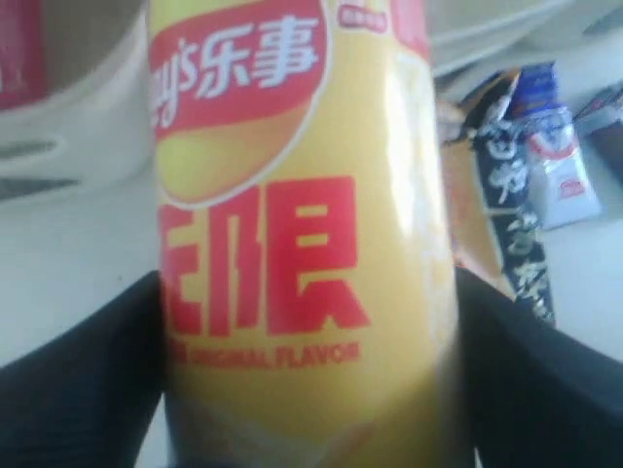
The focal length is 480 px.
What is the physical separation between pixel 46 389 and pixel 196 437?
0.027 m

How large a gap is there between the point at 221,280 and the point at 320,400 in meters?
0.025

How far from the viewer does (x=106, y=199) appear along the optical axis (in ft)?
0.920

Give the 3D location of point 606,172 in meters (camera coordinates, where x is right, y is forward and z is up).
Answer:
(0.216, 0.351, 0.029)

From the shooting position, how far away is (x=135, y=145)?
0.862ft

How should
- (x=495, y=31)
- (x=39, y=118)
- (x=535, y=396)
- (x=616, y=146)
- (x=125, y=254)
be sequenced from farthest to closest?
(x=616, y=146) → (x=125, y=254) → (x=495, y=31) → (x=39, y=118) → (x=535, y=396)

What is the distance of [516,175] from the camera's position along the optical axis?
26.6cm

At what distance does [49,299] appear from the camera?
0.265 metres

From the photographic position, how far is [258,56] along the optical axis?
0.269 ft

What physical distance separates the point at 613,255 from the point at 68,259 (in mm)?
357

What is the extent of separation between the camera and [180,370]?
0.087 meters

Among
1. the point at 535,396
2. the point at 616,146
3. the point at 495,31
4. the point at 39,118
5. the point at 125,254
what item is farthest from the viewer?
the point at 616,146

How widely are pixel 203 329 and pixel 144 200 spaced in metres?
0.219

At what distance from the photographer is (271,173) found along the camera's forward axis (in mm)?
79

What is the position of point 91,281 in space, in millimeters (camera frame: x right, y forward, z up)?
(-122, 271, -38)

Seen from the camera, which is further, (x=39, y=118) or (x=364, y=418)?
(x=39, y=118)

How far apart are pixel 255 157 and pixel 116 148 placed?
18.7 cm

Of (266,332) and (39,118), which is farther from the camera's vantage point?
(39,118)

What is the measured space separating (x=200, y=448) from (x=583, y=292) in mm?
324

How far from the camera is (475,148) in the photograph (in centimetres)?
26.2

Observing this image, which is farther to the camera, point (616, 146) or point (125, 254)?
point (616, 146)

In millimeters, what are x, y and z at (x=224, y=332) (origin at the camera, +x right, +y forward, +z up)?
(-14, 80, -20)

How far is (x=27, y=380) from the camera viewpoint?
71mm
